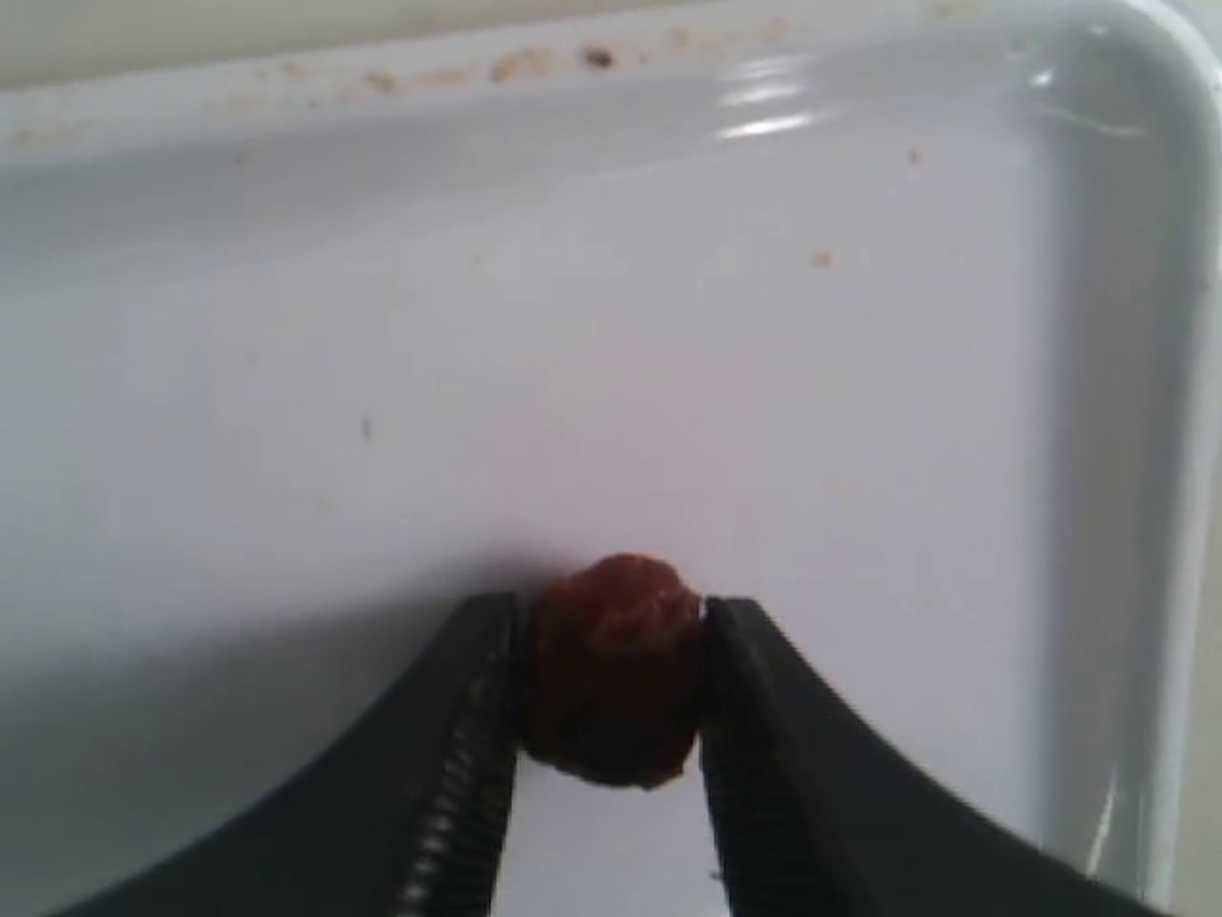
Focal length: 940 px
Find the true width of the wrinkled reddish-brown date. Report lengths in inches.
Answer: 0.8in
